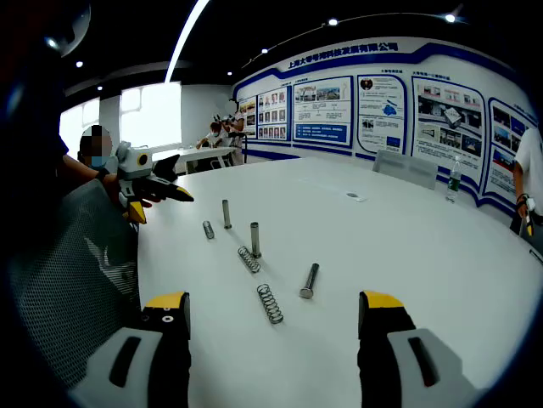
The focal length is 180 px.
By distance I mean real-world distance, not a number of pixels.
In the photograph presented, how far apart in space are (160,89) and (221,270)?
192.73 inches

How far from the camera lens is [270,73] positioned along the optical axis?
2.91 meters

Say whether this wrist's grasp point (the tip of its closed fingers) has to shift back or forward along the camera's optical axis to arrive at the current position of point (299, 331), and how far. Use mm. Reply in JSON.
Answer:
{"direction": "forward", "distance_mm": 31}

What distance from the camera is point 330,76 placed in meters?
1.99

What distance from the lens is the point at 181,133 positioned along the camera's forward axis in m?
3.77

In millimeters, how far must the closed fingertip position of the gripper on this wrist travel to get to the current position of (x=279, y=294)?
91

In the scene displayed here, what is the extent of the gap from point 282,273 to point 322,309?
0.08 metres

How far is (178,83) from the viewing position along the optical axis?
10.419ft

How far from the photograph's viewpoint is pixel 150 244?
286mm

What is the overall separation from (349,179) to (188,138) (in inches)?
173.07

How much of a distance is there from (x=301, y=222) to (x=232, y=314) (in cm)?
24.9

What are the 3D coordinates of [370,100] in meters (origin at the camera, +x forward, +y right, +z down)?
(1.702, 1.191, -1.365)

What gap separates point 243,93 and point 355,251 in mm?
4706

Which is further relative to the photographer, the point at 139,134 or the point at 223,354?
the point at 139,134

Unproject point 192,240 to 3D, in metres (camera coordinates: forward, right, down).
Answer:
(0.307, -0.155, 0.058)

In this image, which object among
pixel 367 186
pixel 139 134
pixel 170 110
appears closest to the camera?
pixel 367 186

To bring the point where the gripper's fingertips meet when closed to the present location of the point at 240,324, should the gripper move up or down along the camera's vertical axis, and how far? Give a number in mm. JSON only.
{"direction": "down", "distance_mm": 62}

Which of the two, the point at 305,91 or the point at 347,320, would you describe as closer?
the point at 347,320

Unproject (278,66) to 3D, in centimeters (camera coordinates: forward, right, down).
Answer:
(267.7, 7.1, -279.2)

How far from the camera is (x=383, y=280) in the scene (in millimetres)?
212

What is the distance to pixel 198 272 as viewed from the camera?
23.4cm

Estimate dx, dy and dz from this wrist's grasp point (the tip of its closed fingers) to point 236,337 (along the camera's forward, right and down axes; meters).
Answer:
(0.021, -0.044, 0.069)

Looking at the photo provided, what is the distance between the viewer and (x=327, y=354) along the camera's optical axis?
0.13 meters

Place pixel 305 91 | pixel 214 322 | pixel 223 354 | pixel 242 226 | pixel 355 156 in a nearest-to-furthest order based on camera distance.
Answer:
pixel 223 354 < pixel 214 322 < pixel 242 226 < pixel 355 156 < pixel 305 91

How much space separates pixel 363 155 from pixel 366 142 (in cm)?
18.3

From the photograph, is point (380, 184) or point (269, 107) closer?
point (380, 184)

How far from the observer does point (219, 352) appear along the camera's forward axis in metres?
0.13
